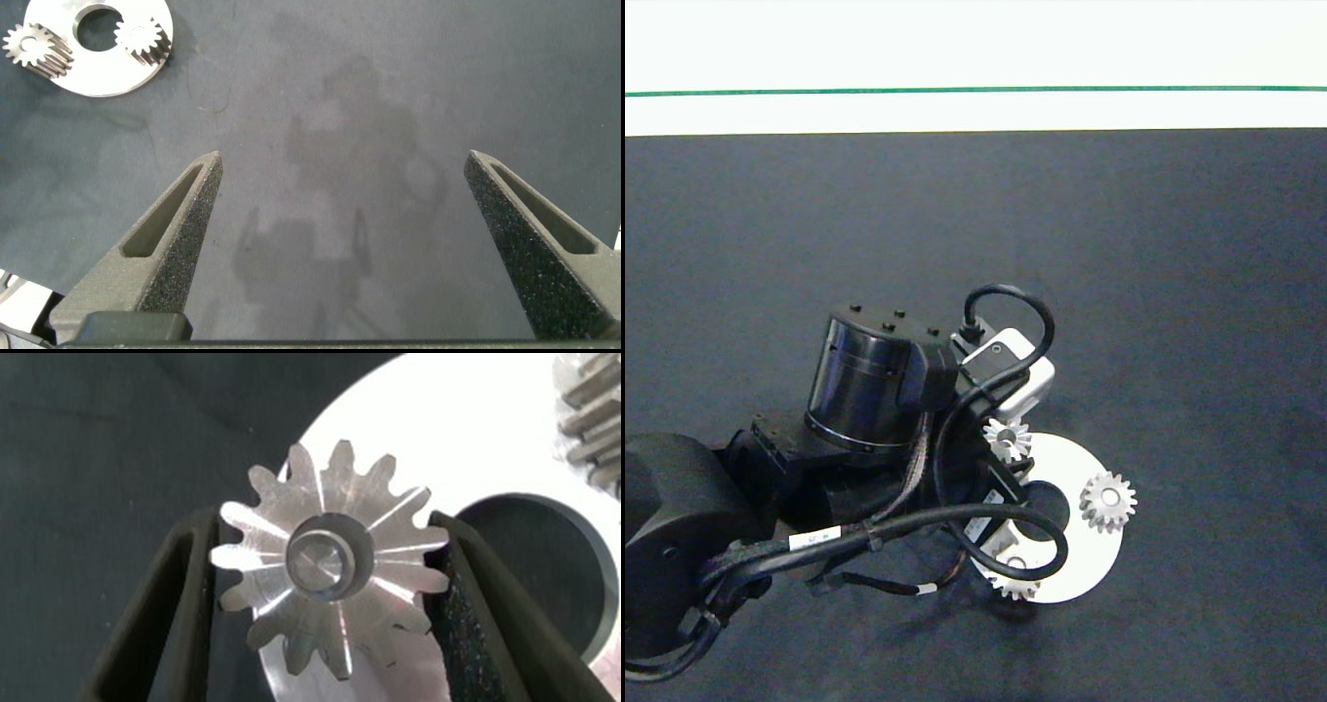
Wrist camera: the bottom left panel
<question>Camera distance of the planetary gear near (329, 565) (mm)?</question>
<answer>105 millimeters</answer>
<question>Between the surface at (181, 691) and the surface at (523, 561), which is at greater depth?</question>
<answer>the surface at (523, 561)</answer>
<question>How far does the surface at (617, 452) lie from the point of view of this shot (mm)?</question>
<answer>158 millimeters</answer>
<question>Tell me how far into the scene the surface at (14, 696) sits, measured from the camera. Answer in mm.</question>
<answer>159 millimeters</answer>
<question>Work out how far the surface at (361, 430) is from the planetary gear near (329, 565). Answer in mm.</question>
<answer>68 millimeters</answer>
<question>Any idea how far the surface at (14, 696) is from the surface at (617, 452) (mm)?</question>
<answer>172 millimeters</answer>
<question>Which object lies further away from the lens, the surface at (361, 430) or the surface at (476, 630)?</question>
<answer>the surface at (361, 430)</answer>
<question>i need the depth for the surface at (270, 450)
Answer in mm.</question>
<answer>170 millimeters</answer>
